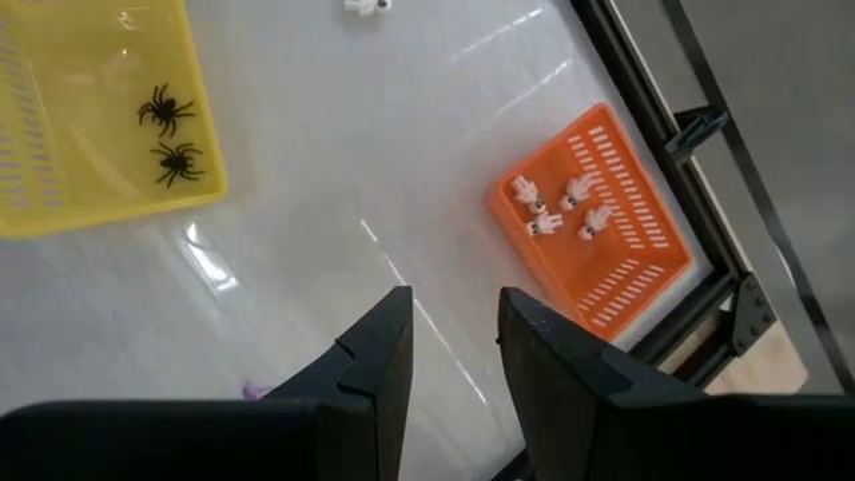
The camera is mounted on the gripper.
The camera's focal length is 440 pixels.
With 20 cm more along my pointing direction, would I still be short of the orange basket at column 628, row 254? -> yes
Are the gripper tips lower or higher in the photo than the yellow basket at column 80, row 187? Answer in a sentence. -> The gripper tips are lower in the photo.
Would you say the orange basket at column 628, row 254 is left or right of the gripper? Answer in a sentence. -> Measured against the claw, the orange basket at column 628, row 254 lies right.
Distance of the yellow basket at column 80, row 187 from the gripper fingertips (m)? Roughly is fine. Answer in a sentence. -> The straight-line distance between the gripper tips and the yellow basket at column 80, row 187 is 0.28 m.
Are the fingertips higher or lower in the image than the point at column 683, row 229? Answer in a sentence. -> The fingertips are lower in the image.
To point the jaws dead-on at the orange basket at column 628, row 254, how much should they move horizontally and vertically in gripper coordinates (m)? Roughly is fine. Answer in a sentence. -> It's 0.17 m right and 0.09 m down in the gripper's frame.
